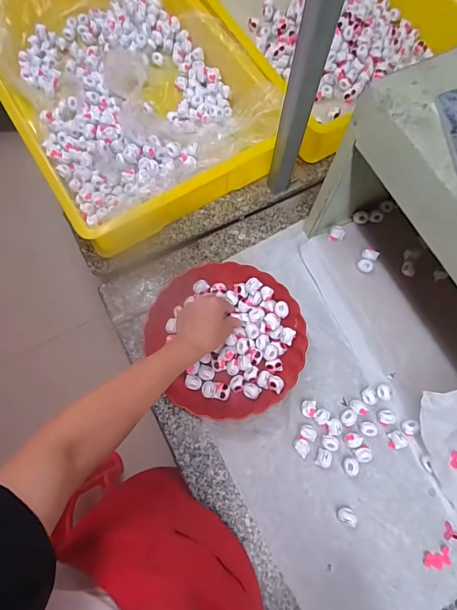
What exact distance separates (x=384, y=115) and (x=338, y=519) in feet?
1.705

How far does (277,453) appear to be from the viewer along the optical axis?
541 mm

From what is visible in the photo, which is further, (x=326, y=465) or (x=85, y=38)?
(x=85, y=38)

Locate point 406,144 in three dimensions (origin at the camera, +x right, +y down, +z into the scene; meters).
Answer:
(0.181, -0.162, 0.392)

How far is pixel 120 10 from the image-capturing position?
30.74 inches

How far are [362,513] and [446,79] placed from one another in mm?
553

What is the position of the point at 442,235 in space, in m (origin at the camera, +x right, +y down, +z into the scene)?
(0.221, -0.070, 0.391)

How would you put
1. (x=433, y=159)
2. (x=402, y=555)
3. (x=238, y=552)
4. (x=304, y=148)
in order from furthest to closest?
1. (x=304, y=148)
2. (x=402, y=555)
3. (x=238, y=552)
4. (x=433, y=159)

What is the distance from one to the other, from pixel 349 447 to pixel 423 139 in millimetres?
412

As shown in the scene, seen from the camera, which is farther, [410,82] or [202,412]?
[202,412]

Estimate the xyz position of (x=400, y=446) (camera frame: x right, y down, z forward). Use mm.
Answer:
(258, 215, 542)

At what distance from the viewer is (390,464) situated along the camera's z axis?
21.40 inches

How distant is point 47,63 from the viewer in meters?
0.756

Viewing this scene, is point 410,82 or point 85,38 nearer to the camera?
point 410,82

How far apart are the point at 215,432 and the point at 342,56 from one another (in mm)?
774

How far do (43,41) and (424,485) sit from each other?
3.540ft

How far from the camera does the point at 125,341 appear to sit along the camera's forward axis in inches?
23.26

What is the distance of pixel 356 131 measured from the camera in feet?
1.481

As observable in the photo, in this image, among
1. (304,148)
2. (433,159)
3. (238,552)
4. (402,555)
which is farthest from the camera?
(304,148)

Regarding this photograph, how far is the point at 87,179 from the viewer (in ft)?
2.147

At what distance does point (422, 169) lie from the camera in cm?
38.5

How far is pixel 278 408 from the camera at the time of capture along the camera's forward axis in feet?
1.866

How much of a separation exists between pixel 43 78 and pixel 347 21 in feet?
2.056
